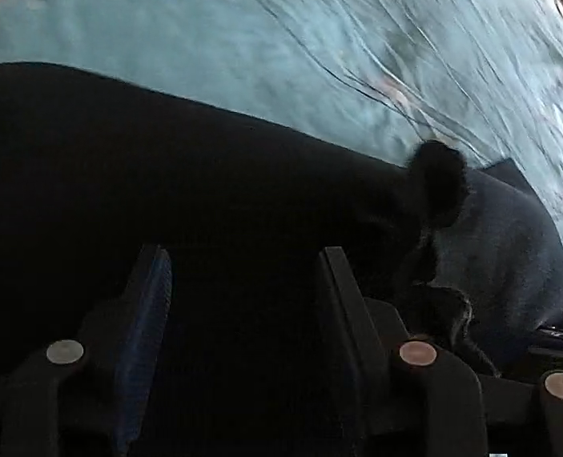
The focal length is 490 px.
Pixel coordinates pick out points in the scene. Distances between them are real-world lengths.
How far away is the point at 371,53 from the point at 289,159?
0.186m

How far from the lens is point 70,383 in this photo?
0.072 meters

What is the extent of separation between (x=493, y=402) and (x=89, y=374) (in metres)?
0.068

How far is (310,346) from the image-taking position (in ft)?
0.526

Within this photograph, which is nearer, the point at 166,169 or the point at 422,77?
the point at 166,169

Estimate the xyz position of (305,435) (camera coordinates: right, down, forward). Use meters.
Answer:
(0.008, 0.067, 0.149)

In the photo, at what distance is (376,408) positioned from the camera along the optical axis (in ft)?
0.248

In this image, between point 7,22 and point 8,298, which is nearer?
point 8,298

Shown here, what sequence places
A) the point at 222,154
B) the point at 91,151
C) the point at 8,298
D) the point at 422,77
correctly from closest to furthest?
the point at 8,298 → the point at 91,151 → the point at 222,154 → the point at 422,77

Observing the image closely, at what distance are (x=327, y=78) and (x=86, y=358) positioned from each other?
236 mm

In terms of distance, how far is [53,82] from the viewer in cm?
14.0

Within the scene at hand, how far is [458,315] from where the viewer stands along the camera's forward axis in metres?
0.172

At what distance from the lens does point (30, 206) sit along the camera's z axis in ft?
0.405

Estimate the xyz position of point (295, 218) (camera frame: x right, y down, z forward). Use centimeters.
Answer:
(0.5, -0.3, 16.8)

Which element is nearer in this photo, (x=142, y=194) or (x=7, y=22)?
(x=142, y=194)

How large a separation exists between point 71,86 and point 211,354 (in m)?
0.094

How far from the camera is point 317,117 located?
0.256m

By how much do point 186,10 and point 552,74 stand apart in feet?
1.538

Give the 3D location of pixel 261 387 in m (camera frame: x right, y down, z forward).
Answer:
(-0.005, 0.050, 0.147)

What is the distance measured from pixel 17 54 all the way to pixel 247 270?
124mm

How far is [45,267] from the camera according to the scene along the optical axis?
4.83 inches

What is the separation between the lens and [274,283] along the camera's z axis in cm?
15.9

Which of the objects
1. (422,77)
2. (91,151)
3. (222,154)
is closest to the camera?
(91,151)
